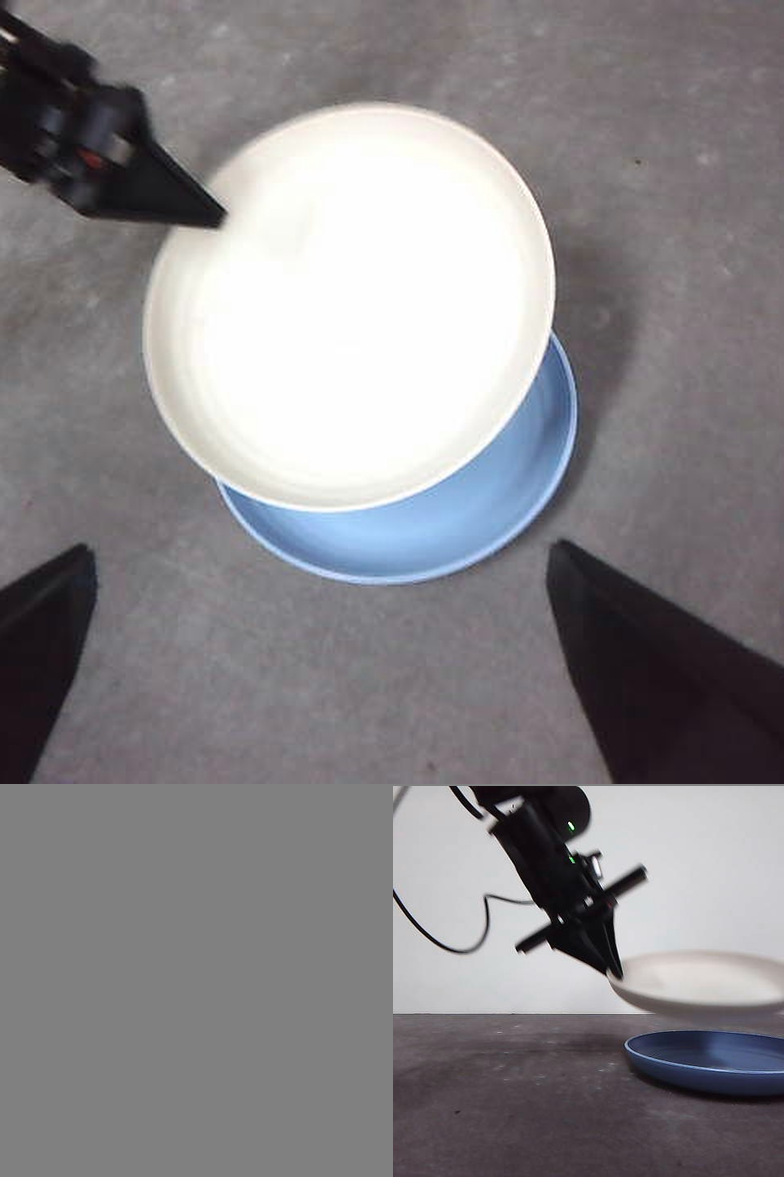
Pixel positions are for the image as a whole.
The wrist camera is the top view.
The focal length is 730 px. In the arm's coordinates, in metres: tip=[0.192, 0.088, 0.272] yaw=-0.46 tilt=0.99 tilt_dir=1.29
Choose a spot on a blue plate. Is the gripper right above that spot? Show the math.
Blue plate: at (439, 530)
Going straight down, the gripper lands at: (468, 771)
Offset right in the picture ≈ 0.000 m
Offset up in the picture ≈ 0.107 m
Picture right, in the arm's axes = (cos(yaw), sin(yaw)) = (cos(-0.46), sin(-0.46)) = (0.896, -0.444)
Picture up, in the arm's axes = (-sin(yaw), cos(yaw)) = (0.444, 0.896)
Move = offset right × picture right + offset up × picture up = 0.000 × (0.896, -0.444) + 0.107 × (0.444, 0.896) = (0.048, 0.096) m
Target = tip + move = (0.192, 0.088) + (0.048, 0.096) = (0.240, 0.184) m
Length of the move = √(0.048² + 0.096²) = 0.107 m
Lined up (within 0.02 m)? 0.107 ≥ 0.02, so no
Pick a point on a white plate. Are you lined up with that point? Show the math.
White plate: at (350, 301)
Going straight down, the gripper lands at: (468, 771)
Offset right in the picture ≈ -0.028 m
Offset up in the picture ≈ 0.201 m
Picture right, in the arm's axes = (cos(yaw), sin(yaw)) = (cos(-0.46), sin(-0.46)) = (0.896, -0.444)
Picture up, in the arm's axes = (-sin(yaw), cos(yaw)) = (0.444, 0.896)
Move = offset right × picture right + offset up × picture up = -0.028 × (0.896, -0.444) + 0.201 × (0.444, 0.896) = (0.064, 0.193) m
Target = tip + move = (0.192, 0.088) + (0.064, 0.193) = (0.256, 0.281) m
Length of the move = √(0.064² + 0.193²) = 0.203 m
Lined up (within 0.02 m)? 0.203 ≥ 0.02, so no
